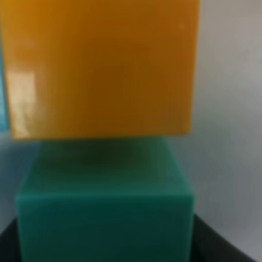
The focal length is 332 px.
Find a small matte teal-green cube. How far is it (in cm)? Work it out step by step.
Position in the image: (103, 213)
Opposite edges: (17, 199), (193, 199)
Size in the image = 193 - 17 = 176 px
True size ≈ 3.9 cm
Depth = focal length * true size / size in the image = 332 * 3.9 / 176 = 7.4 cm
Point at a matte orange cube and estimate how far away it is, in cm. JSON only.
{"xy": [98, 65], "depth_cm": 6.8}
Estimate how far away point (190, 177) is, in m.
0.112
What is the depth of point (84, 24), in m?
0.066
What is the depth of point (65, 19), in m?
0.066
